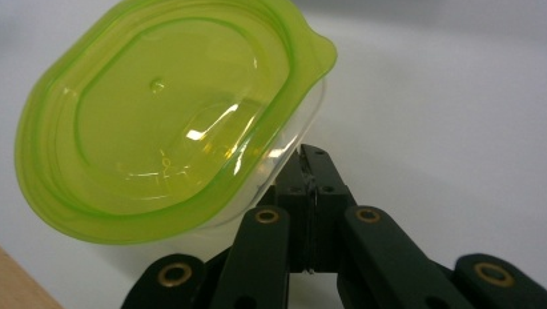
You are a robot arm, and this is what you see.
How far back from the lens is the point at (510,151)? Tell me briefly.
Answer: 0.119 metres.
I want to know how far the point at (79,233) is from the camera. Tell me briefly.
Answer: It's about 0.149 metres away.
Can you measure the point at (530,112) to the point at (326,148)? Tell me briefly.
Answer: Best guess: 0.087 metres.
